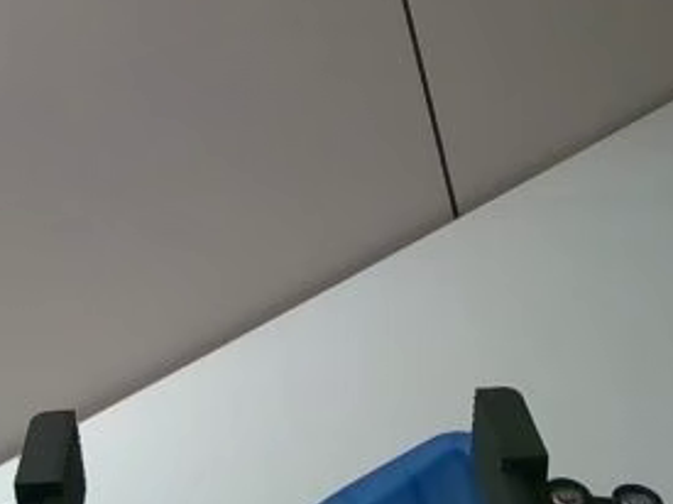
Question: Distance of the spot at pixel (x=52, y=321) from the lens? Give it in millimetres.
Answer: 526mm.

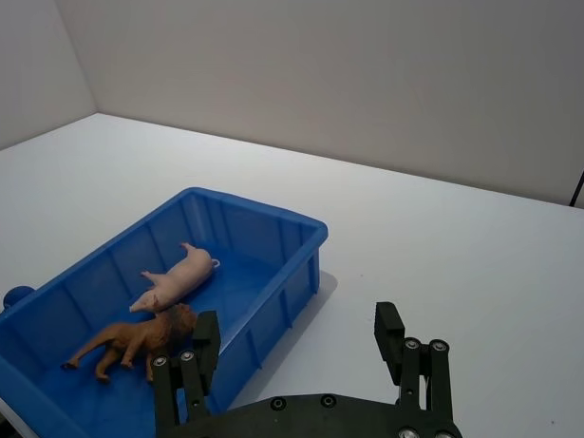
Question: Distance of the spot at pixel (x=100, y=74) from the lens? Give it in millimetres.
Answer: 828mm.

